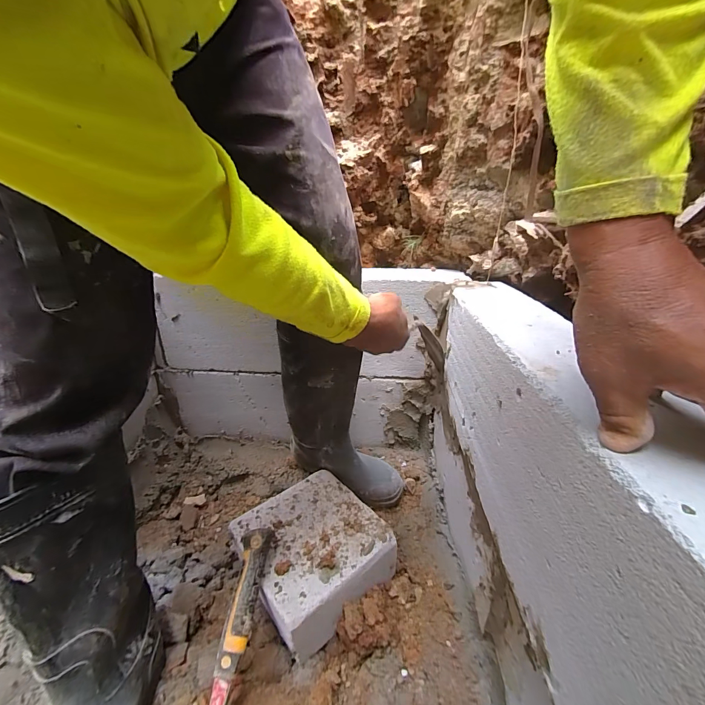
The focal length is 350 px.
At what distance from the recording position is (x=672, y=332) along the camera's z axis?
162 millimetres

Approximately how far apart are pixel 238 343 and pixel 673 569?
67.2 centimetres

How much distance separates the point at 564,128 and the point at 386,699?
610 mm

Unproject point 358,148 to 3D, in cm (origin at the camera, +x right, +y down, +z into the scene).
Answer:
(1.2, -37.1, 63.3)

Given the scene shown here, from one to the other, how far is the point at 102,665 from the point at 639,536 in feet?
1.668

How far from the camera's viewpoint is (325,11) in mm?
559

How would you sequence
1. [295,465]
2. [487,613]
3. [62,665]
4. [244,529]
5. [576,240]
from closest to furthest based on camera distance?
1. [576,240]
2. [62,665]
3. [487,613]
4. [244,529]
5. [295,465]

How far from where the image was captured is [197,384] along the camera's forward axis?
743 mm

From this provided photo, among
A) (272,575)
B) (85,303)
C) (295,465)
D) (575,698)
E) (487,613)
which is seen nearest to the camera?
(575,698)

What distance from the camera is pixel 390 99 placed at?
1.953 ft

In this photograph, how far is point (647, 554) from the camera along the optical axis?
0.536 feet

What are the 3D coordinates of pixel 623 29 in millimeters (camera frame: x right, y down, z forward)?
(132, -157, 169)

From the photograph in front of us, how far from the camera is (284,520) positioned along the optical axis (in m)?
0.561

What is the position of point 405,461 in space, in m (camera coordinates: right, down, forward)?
(0.113, 0.231, 0.738)

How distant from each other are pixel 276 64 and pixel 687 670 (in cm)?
53.9

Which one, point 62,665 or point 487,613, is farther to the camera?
point 487,613

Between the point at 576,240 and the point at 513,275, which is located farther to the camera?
the point at 513,275

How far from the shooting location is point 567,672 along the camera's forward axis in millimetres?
231

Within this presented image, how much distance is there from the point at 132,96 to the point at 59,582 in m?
0.414

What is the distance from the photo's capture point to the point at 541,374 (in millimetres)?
285

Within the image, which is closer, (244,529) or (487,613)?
(487,613)

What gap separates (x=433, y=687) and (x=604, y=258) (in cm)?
52.2

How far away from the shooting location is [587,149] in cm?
18.4
